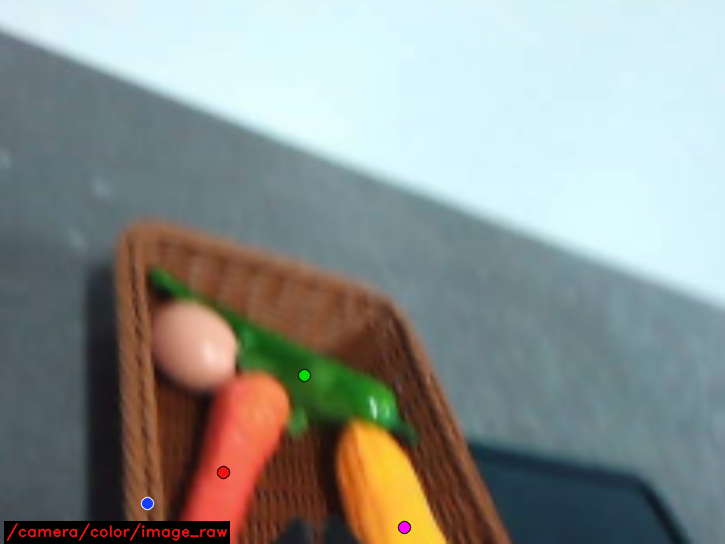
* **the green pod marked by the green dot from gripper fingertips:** 12.3 inches
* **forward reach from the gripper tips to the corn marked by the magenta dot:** 8.4 inches
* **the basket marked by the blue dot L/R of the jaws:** left
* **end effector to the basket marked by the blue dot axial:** 6.1 inches
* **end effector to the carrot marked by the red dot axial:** 8.3 inches
